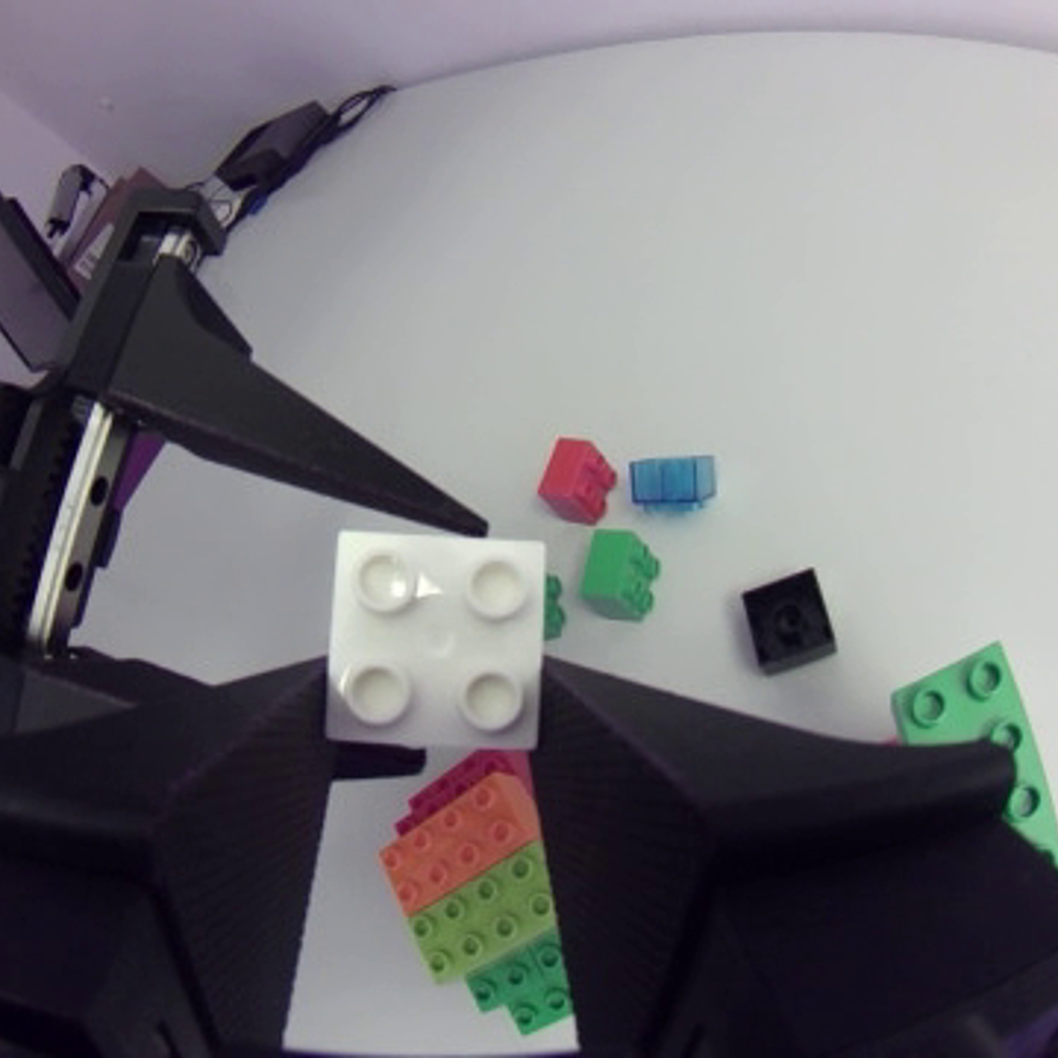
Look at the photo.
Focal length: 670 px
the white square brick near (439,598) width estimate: 0.031 m
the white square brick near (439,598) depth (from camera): 0.096 m
